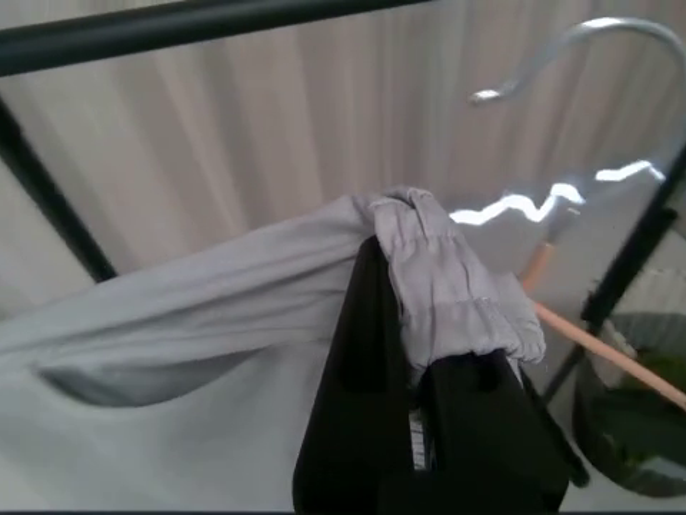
Along the viewing direction, how far away is point (x=660, y=162)? Tell me briefly.
Answer:
About 168 centimetres.
Q: distance between point (x=596, y=458) and point (x=189, y=202)? Tell me briefly.
Answer:
Close to 120 centimetres.
Of point (x=182, y=128) and point (x=682, y=289), which lies nearer to the camera? Tell me briefly.
Answer:
The nearer one is point (x=682, y=289).
What's the camera depth reading for point (x=136, y=245)? Tell me briefly.
Answer:
Approximately 132 centimetres.
distance from camera to point (x=596, y=458)? Tell me briefly.
Answer:
About 106 centimetres from the camera.
how far is it point (x=682, y=289) to point (x=660, y=162)
Tell me briefly.
Answer:
Roughly 98 centimetres in a straight line.
